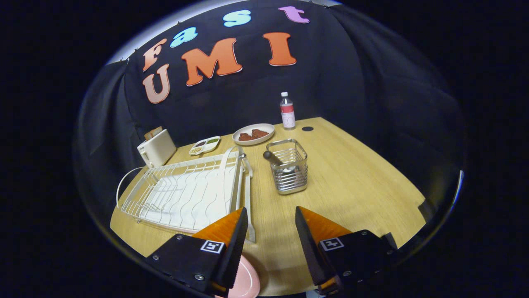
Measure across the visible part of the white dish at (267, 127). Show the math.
Real size: about 19.7 cm
Opposite edges: (233, 139), (274, 129)
Size in the image = sqrt((274 - 233)^2 + (139 - 129)^2) = 42 px
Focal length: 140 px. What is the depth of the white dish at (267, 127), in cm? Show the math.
Distance = focal length * real size / size in the image = 140 * 19.7 / 42 = 65.7 cm
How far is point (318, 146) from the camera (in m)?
0.434
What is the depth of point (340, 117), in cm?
73.7
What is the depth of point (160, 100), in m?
0.626
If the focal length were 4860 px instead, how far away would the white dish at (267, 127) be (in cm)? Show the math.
Distance = focal length * real size / size in the image = 4860 * 19.7 / 42 = 2279.6 cm
